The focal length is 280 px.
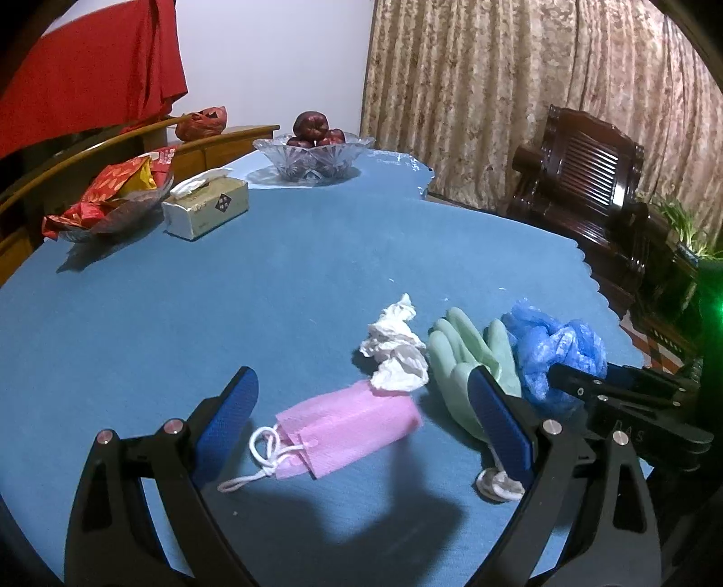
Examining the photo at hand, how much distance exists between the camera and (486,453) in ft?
0.478

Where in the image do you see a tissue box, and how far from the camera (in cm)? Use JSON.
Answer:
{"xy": [206, 208], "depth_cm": 32.7}

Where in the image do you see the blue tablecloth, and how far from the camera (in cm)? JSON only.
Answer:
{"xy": [271, 294], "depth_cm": 25.6}

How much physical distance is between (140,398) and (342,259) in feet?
0.809

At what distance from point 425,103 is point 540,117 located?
910 millimetres

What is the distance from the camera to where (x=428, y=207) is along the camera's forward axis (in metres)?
0.423

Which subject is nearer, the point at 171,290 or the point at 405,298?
the point at 405,298

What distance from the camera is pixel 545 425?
0.215 feet

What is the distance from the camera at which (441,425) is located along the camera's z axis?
16.3cm

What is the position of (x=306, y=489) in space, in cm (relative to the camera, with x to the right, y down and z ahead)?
(-3.3, 10.8, 12.6)

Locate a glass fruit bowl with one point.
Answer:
(312,154)

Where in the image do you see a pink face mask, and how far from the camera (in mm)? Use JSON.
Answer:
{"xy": [348, 425], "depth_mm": 137}

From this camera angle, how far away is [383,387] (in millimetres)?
148

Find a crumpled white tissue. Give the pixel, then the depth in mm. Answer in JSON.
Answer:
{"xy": [393, 352], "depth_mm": 169}

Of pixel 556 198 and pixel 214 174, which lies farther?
pixel 556 198

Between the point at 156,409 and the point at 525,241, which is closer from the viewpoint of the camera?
the point at 156,409

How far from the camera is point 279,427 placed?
0.136m

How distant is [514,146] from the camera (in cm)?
159.0

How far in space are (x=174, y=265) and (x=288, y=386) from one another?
0.237 metres

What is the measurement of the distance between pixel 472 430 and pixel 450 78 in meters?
2.314

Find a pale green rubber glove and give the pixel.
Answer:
(470,361)

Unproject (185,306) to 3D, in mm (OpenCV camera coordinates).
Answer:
(-176, 10, 233)

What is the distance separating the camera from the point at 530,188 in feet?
3.500
